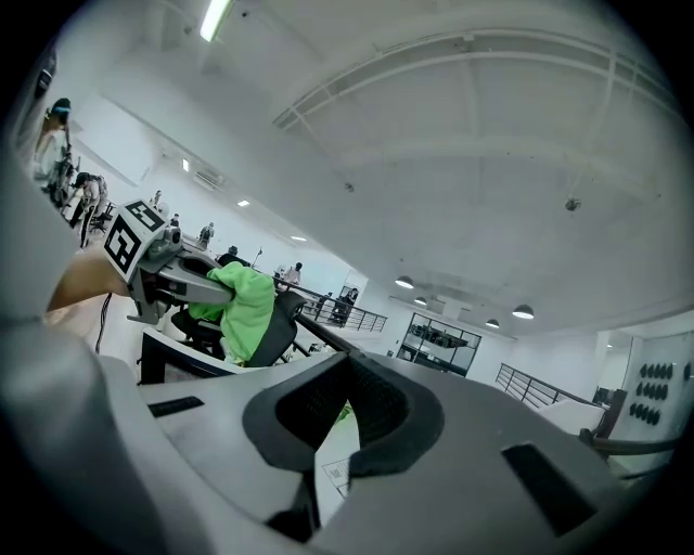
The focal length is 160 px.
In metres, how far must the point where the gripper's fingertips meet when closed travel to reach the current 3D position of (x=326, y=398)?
0.033

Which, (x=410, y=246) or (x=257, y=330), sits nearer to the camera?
(x=257, y=330)

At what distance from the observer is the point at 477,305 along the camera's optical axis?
477.6 cm

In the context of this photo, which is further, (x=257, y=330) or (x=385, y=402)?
(x=257, y=330)

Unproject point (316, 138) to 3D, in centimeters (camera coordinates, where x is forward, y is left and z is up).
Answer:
(237.5, 56.1, 237.5)

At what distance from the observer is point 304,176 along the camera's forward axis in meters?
2.865

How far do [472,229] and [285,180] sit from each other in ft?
12.467

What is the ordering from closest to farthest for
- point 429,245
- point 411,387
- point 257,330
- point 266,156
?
point 411,387 → point 257,330 → point 266,156 → point 429,245

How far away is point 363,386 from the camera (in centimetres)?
8.5

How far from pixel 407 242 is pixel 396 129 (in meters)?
2.750

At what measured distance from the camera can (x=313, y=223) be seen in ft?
11.446

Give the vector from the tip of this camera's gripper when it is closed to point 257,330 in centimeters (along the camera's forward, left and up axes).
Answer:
(11.7, 13.0, -3.3)

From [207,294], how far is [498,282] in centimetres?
542.6

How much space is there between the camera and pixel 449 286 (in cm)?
505.5

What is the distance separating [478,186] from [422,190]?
3.225 feet

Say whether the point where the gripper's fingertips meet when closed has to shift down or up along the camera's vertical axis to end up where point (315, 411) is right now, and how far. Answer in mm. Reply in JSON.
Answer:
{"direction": "down", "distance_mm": 21}

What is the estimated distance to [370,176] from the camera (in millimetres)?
2870

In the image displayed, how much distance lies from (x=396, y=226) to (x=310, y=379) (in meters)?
4.121

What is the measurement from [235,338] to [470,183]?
3.229 m

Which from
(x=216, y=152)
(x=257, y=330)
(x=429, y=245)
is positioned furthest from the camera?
(x=429, y=245)

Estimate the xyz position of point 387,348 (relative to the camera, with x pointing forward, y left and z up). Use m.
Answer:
(6.249, -1.618, -3.082)

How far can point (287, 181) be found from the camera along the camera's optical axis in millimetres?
2756

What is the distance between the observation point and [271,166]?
245.4cm

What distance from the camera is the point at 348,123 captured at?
2007 millimetres

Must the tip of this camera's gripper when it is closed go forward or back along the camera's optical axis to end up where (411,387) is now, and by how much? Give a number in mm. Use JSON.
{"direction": "back", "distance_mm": 43}

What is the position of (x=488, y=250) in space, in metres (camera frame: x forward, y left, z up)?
(2.995, -3.144, 0.498)

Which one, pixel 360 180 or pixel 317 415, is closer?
pixel 317 415
